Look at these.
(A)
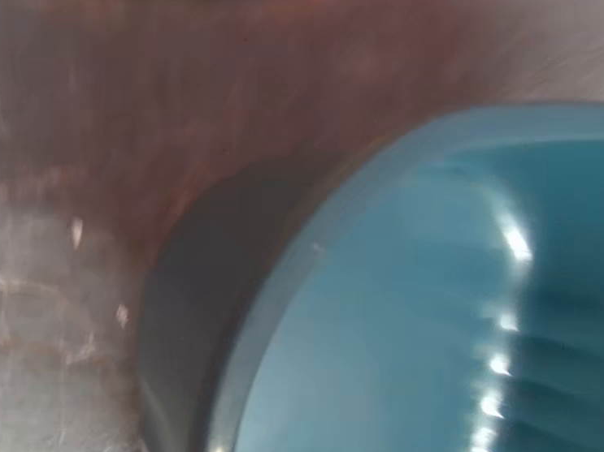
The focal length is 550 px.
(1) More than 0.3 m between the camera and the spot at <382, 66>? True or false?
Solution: false
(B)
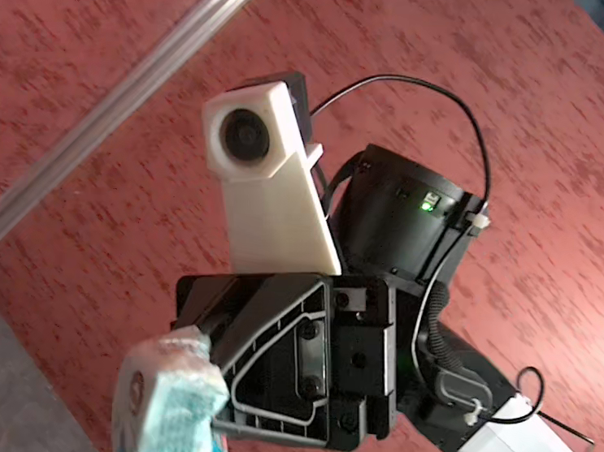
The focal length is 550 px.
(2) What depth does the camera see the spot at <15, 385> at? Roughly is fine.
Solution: 0.66 m
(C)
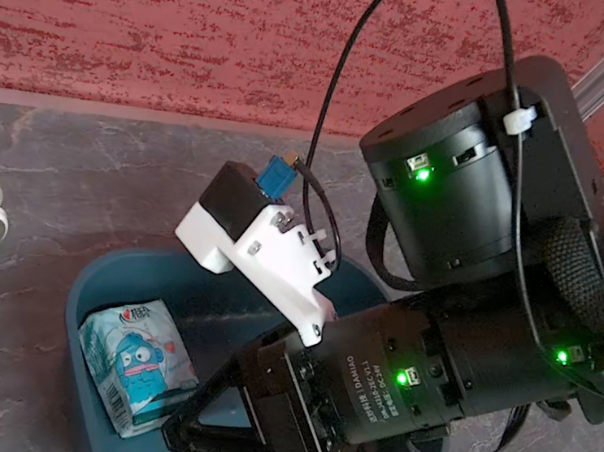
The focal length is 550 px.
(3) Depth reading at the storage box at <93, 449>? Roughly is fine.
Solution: 0.23 m
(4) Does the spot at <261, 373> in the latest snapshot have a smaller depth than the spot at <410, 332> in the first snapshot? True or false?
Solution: false
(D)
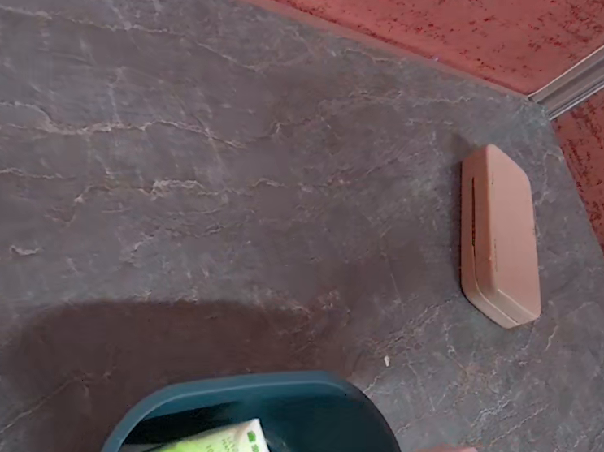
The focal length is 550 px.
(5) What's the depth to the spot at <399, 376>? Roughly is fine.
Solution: 0.40 m
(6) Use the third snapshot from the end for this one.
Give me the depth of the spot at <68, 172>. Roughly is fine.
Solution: 0.85 m
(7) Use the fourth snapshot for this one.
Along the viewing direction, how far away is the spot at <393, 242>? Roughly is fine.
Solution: 0.46 m
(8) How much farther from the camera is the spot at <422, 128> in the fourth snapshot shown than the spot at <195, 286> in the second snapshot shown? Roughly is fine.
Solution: 0.33 m
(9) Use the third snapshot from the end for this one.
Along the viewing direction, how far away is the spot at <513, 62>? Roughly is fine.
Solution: 0.91 m
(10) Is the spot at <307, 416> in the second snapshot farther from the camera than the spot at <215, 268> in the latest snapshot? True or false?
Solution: false
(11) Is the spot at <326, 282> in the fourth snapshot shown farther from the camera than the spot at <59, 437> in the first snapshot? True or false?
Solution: true
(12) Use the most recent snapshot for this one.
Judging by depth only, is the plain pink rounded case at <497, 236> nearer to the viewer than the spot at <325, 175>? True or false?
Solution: false
